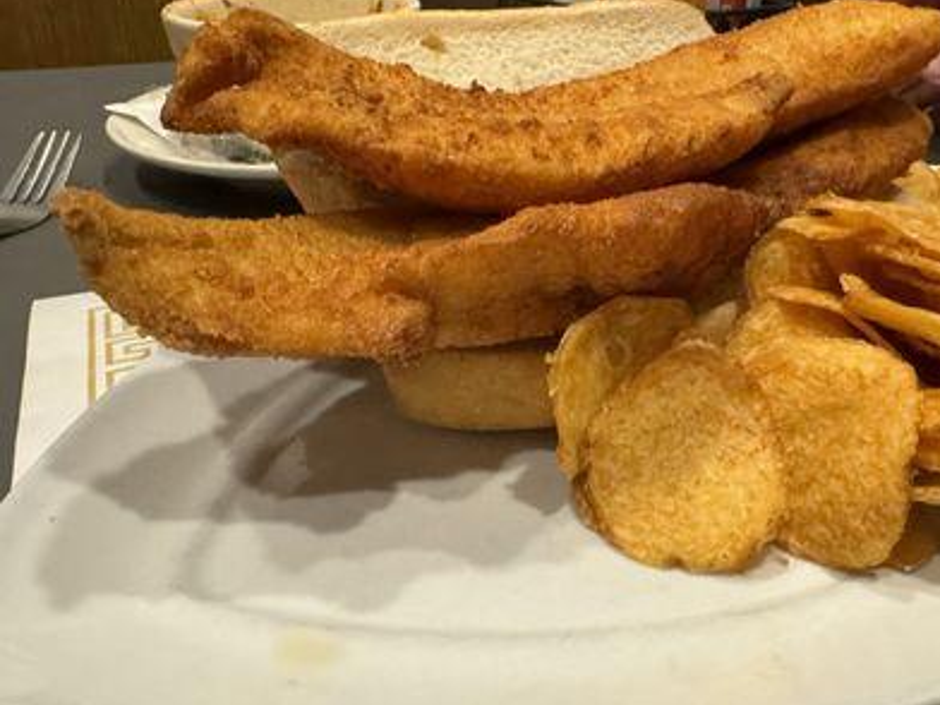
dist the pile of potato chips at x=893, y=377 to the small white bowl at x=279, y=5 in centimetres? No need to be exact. 39 cm
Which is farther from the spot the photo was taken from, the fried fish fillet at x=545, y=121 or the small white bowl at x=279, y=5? The small white bowl
